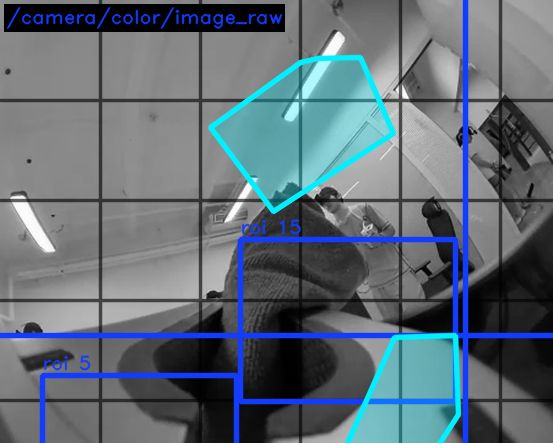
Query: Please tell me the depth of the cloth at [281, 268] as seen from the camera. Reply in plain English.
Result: The cloth at [281, 268] sits 0.10 meters from the camera.
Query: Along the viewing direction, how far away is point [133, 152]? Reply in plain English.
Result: Along the camera's viewing axis, point [133, 152] is 1.88 meters out.
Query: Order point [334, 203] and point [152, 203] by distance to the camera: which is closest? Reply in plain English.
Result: Of point [334, 203] and point [152, 203], the shallower in depth is point [334, 203].
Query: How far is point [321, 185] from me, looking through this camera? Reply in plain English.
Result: The depth of point [321, 185] is 2.88 meters.
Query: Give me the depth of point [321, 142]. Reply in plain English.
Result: The distance between the lens and point [321, 142] is 2.73 meters.
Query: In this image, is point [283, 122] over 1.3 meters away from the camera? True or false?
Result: true
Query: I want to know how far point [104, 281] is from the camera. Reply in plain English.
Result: Point [104, 281] appears at a camera distance of 2.42 meters.
